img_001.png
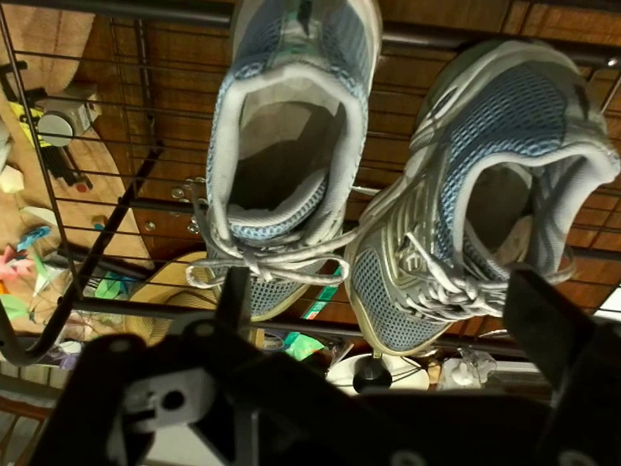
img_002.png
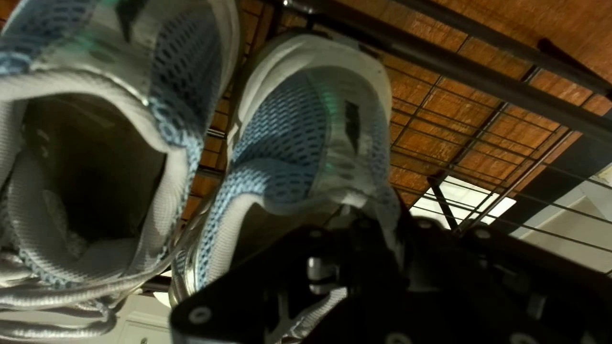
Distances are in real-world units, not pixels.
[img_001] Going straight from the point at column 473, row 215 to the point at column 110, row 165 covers 576 mm.
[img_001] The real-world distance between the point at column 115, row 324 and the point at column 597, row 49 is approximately 852 mm.
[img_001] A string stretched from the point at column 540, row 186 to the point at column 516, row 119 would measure 68 mm.
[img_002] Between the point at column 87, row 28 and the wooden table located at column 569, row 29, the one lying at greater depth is the wooden table located at column 569, row 29.
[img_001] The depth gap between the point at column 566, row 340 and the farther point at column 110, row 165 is 581 mm.
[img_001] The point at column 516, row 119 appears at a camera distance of 245 mm.
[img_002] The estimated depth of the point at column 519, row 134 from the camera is 632 mm.
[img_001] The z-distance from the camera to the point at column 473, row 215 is 323 mm.
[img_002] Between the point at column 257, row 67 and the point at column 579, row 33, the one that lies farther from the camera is the point at column 579, row 33.
